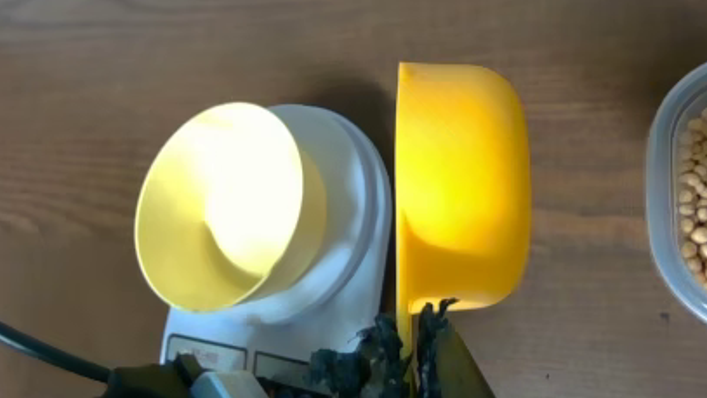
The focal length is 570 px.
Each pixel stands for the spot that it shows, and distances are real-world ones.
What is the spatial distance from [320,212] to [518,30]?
172 millimetres

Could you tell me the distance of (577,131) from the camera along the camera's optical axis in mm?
313

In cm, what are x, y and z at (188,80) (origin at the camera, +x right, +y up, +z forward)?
(-14.0, 10.1, 48.8)

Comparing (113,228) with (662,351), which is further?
(113,228)

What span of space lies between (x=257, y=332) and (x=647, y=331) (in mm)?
222

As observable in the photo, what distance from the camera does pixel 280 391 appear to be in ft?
1.124

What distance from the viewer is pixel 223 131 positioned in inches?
13.55

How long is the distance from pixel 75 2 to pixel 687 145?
1.998 feet

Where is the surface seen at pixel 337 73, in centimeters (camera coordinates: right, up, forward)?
(-1.1, 9.1, 40.9)

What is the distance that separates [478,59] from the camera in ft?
1.169

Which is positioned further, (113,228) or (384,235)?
(113,228)

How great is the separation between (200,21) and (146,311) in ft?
0.821

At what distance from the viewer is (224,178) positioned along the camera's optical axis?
36.3 cm

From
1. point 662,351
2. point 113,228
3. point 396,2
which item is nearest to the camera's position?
point 662,351

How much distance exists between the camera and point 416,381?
8.0 cm

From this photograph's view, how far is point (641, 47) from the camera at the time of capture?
1.008 feet

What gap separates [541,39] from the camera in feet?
1.113

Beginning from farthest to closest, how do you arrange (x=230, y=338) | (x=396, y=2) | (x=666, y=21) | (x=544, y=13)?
1. (x=396, y=2)
2. (x=230, y=338)
3. (x=544, y=13)
4. (x=666, y=21)

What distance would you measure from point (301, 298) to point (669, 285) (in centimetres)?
19.5

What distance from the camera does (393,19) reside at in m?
0.398

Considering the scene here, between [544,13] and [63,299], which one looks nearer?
[544,13]

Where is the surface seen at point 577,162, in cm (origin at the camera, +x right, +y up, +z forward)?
(12.7, 2.1, 30.9)

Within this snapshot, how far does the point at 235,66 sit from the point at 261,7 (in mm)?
55
